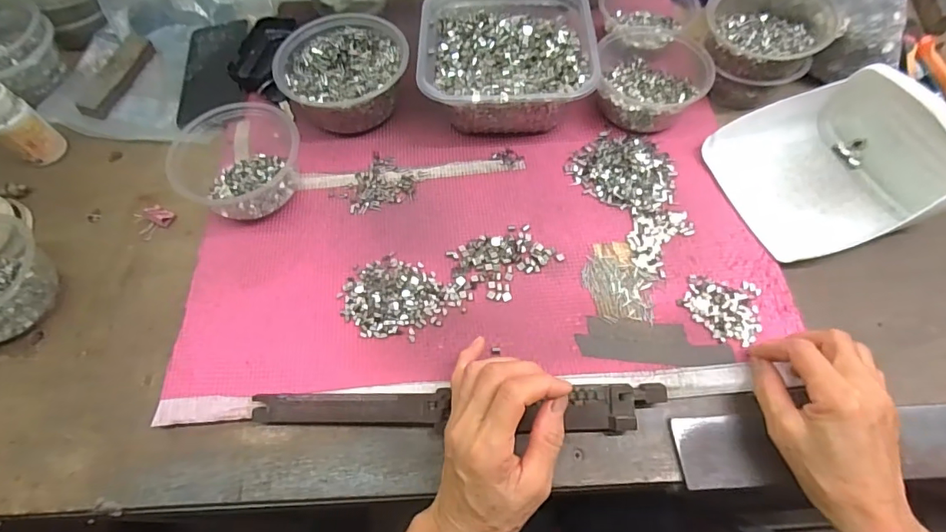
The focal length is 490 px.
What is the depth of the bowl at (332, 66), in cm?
53.5
